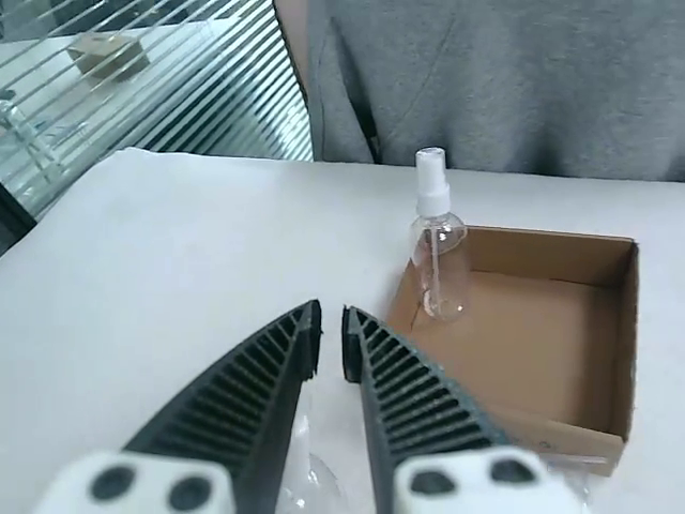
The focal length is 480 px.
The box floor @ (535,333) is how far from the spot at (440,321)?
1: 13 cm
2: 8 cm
2
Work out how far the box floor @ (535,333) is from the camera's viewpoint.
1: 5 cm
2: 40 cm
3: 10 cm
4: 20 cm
2
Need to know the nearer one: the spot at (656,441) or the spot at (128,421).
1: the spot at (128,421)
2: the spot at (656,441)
2
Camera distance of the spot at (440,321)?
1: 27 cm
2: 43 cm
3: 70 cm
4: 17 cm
2
